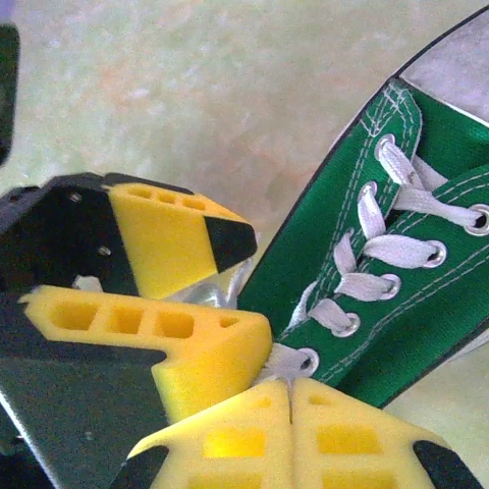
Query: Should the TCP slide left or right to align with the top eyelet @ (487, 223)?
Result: right
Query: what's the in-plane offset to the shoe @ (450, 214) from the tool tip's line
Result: right by 5 cm / up by 3 cm
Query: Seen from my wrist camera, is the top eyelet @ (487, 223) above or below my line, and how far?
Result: up by 3 cm
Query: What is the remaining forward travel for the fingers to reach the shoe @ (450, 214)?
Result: approx. 4 cm
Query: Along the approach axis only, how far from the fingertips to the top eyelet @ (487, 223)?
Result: approx. 3 cm
